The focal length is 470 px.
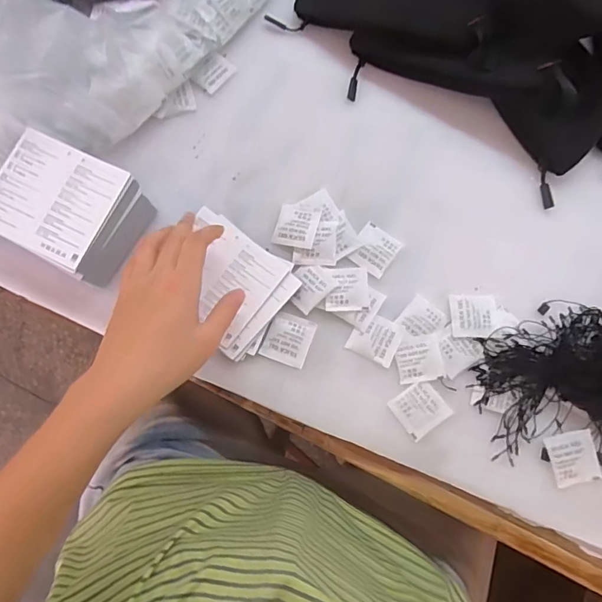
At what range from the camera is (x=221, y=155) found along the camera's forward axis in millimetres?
454

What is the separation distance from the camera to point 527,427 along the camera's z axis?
1.305 feet

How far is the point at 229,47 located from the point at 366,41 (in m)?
0.138

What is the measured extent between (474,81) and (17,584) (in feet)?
1.752

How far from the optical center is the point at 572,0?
391 mm

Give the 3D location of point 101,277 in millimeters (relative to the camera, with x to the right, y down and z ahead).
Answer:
(-171, -20, 402)

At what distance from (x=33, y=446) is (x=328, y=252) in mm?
269

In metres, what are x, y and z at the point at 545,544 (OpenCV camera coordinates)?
(0.199, 0.198, 0.382)

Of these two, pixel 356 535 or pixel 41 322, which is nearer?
pixel 356 535

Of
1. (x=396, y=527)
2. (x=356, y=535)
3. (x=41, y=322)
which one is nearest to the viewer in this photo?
(x=356, y=535)

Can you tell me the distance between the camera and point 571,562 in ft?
1.238

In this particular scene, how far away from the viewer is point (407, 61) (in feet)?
1.505

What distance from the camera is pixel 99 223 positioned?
0.371 meters

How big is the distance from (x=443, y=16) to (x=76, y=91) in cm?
33.4

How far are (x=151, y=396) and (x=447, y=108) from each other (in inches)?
14.99

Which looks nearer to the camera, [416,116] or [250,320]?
[250,320]

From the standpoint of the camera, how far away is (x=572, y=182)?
1.472 feet

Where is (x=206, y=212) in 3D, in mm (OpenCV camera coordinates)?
(-86, -80, 427)

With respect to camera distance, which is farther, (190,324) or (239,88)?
(239,88)

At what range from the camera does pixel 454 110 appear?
0.461 meters

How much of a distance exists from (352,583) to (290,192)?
1.088ft

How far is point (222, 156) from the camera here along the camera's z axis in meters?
0.453

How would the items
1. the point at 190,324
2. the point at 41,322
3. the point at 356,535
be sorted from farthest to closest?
the point at 41,322 → the point at 356,535 → the point at 190,324
